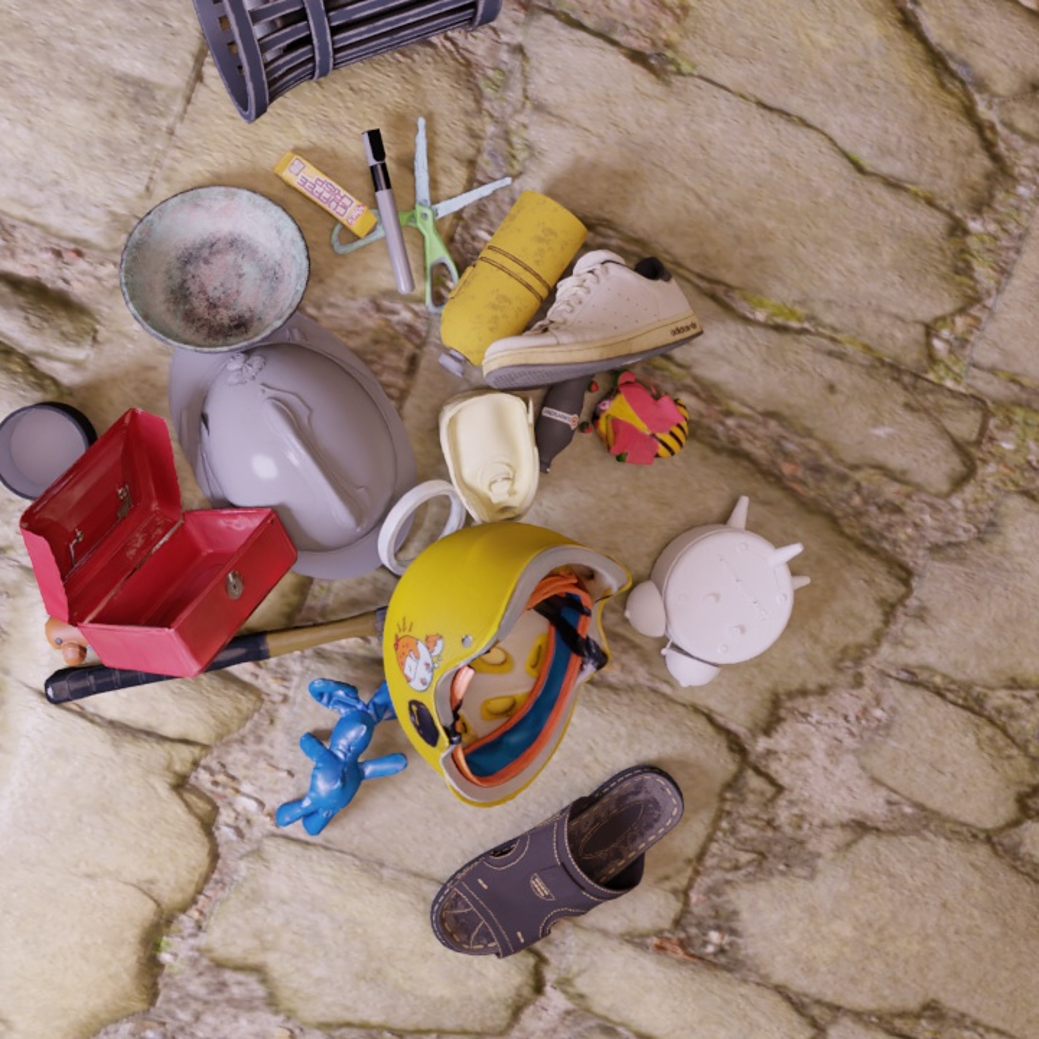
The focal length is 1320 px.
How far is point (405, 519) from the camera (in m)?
1.167
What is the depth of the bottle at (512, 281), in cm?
115.9
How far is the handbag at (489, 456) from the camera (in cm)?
115.0
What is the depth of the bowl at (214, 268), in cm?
111.3
